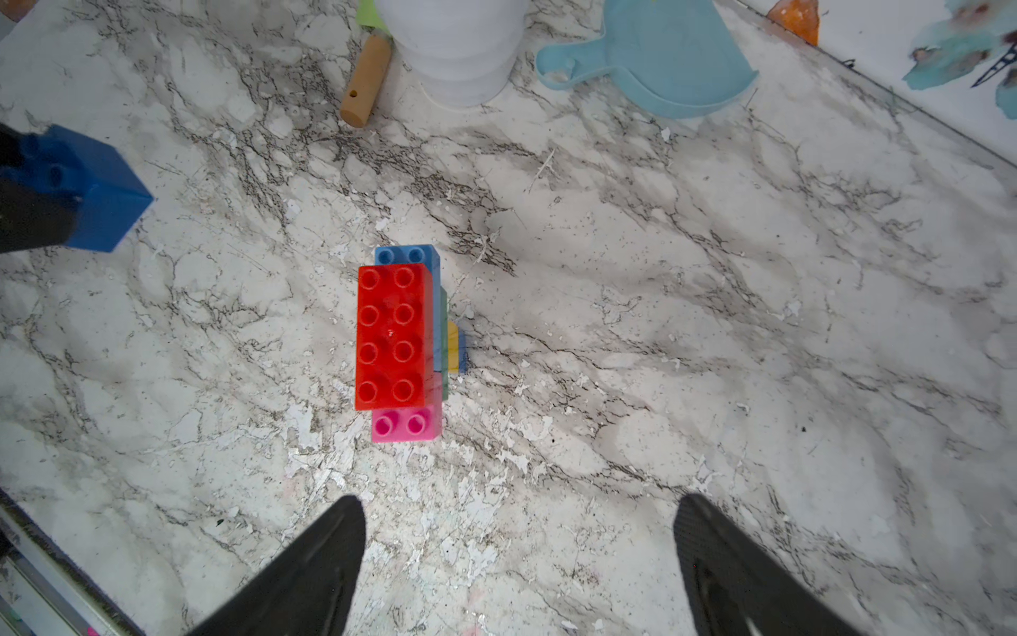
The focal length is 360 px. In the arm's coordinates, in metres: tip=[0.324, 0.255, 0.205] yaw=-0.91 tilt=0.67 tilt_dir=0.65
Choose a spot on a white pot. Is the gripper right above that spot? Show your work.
White pot: at (452, 49)
Going straight down, the gripper lands at: (510, 436)
Gap right in the picture: about -0.045 m
Gap up in the picture: about 0.255 m
Picture right, in the arm's axes = (cos(yaw), sin(yaw)) = (cos(-0.91), sin(-0.91)) = (0.614, -0.790)
Picture up, in the arm's axes = (-sin(yaw), cos(yaw)) = (0.790, 0.614)
Move = gap right * picture right + gap up * picture up = -0.045 * (0.614, -0.790) + 0.255 * (0.790, 0.614) = (0.174, 0.192) m
New position = tip + move = (0.324, 0.255) + (0.174, 0.192) = (0.498, 0.447) m
Length of the move = sqrt(0.174^2 + 0.192^2) = 0.259 m
Lined up (within 0.02 m)? 0.259 >= 0.02, so no
